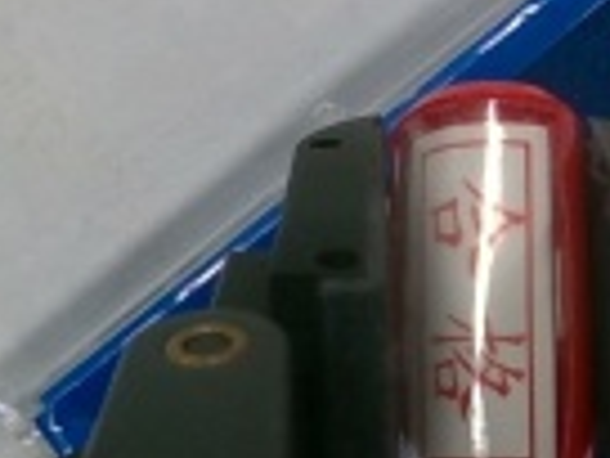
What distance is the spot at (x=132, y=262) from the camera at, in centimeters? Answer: 17.5 centimeters
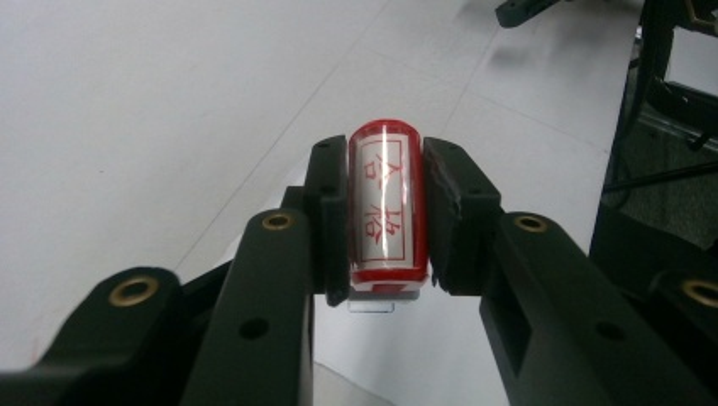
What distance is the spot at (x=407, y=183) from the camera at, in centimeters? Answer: 10.5 centimeters
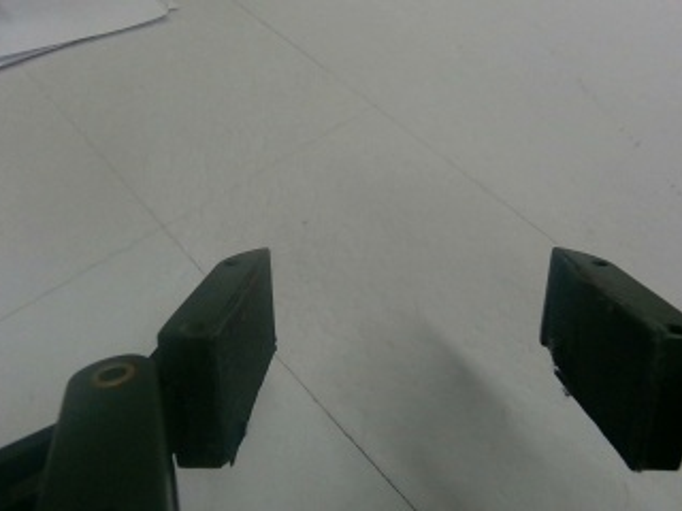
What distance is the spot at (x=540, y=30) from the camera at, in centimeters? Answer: 22.1 centimeters
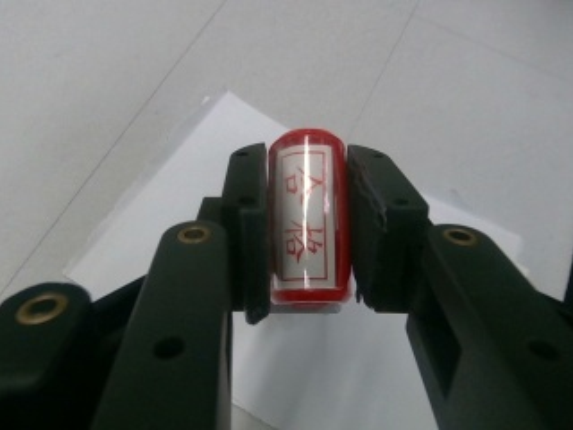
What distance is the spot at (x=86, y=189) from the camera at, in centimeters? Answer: 16.4 centimeters
